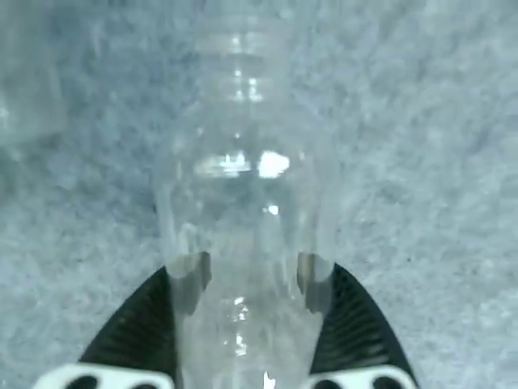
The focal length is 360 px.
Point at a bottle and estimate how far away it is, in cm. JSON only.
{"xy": [211, 168], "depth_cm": 11.3}
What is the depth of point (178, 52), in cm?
11.1
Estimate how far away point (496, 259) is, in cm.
13.6
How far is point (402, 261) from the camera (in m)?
0.137
